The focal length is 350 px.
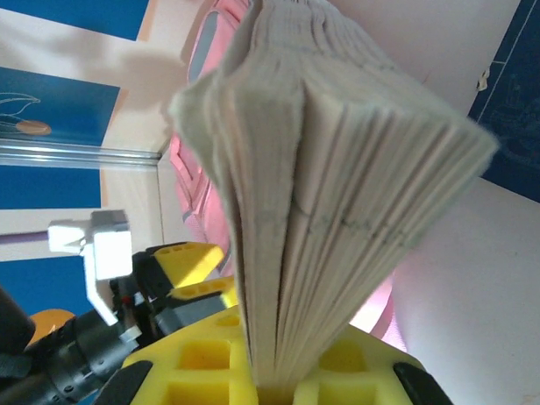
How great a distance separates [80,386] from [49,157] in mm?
671

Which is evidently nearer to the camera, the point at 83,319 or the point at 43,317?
the point at 83,319

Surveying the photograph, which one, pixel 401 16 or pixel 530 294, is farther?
pixel 401 16

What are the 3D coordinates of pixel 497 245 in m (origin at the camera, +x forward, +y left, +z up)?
(0.219, -0.145, -0.028)

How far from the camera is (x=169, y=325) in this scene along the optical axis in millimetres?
234

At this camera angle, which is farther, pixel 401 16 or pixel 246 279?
pixel 401 16

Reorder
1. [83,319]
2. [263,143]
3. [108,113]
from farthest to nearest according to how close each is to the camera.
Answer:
[108,113] > [83,319] > [263,143]

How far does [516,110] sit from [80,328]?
1.074 feet

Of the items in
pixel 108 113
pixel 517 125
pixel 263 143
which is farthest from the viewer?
pixel 108 113

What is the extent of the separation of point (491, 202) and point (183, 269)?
246 millimetres

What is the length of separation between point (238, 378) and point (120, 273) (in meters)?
0.207

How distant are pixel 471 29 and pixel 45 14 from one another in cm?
49.9

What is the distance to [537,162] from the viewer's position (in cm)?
19.4

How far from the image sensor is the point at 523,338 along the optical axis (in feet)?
0.682

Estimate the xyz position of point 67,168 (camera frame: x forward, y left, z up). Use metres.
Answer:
(0.789, 0.471, 0.078)

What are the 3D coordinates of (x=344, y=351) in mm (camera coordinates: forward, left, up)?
(72, -16, -31)

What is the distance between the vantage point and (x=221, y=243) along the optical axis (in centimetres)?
43.9

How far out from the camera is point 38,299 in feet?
2.263

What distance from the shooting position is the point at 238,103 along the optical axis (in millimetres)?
48

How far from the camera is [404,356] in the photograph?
0.067 m

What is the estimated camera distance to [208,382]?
59 millimetres

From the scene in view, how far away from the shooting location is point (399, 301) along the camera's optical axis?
28.1 centimetres

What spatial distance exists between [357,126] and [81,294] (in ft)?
2.717
